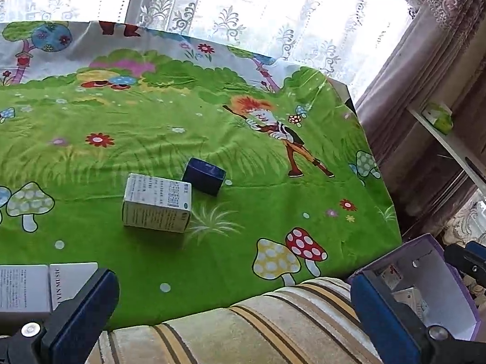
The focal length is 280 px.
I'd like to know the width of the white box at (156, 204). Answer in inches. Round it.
I'd estimate 3in.
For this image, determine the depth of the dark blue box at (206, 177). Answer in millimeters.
I'd estimate 346mm.
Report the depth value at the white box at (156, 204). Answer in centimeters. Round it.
Around 27cm.
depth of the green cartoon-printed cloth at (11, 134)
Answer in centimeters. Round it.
30cm or so.
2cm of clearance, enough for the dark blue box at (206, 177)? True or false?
false
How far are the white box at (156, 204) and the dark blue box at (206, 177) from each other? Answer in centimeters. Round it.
The distance is about 9cm.
